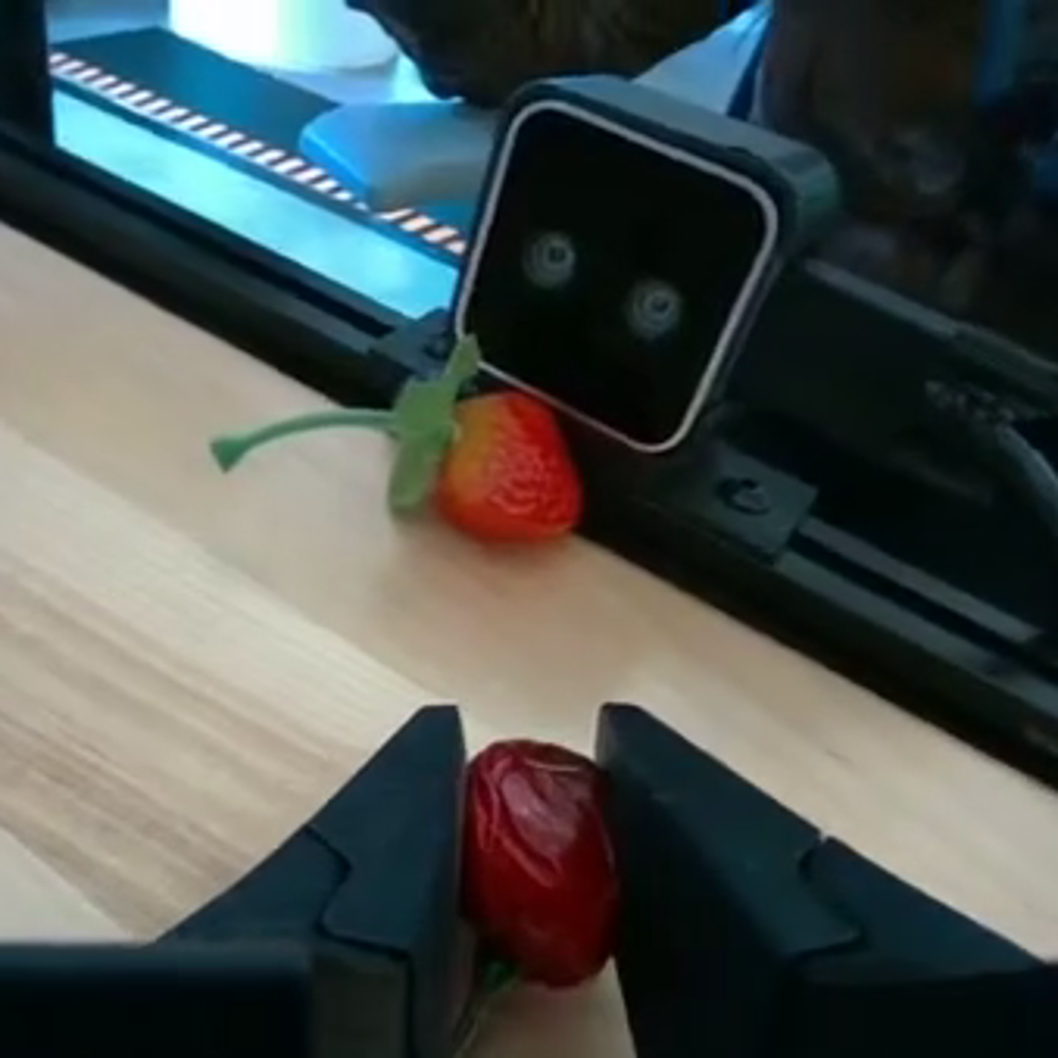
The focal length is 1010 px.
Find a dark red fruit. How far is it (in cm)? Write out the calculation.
Pixel: (541, 859)
Edge pixels: (541, 744), (541, 984)
Apparent size = 984 - 744 = 240 px
True size ≈ 2.2 cm
Distance = focal length · true size / apparent size = 1010 · 2.2 / 240 = 9.3 cm
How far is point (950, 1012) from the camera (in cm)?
4.2
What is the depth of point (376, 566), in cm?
14.9
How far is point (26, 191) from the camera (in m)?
0.215
